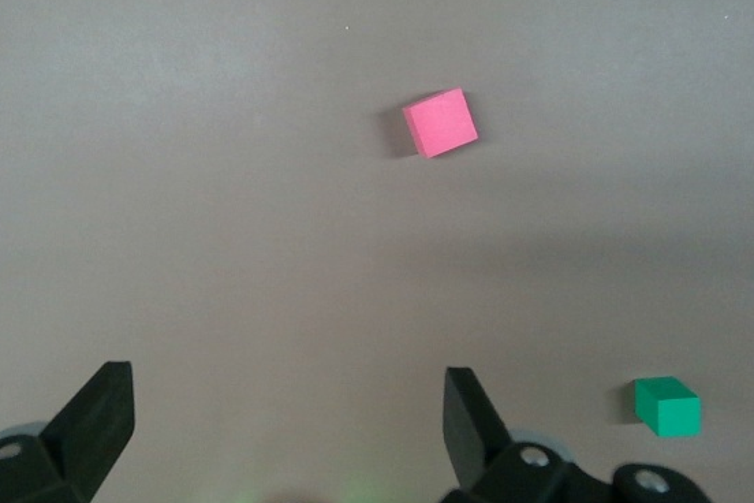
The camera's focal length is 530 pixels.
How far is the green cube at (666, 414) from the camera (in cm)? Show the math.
Real size ≈ 7.2 cm
Endpoints: (666, 376), (666, 436)
Size in pixels = 436 - 376 = 60 px
Distance = focal length · real size / size in pixels = 530 · 7.2 / 60 = 63.6 cm
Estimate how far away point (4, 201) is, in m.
0.661
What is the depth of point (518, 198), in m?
0.642
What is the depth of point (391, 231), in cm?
65.3
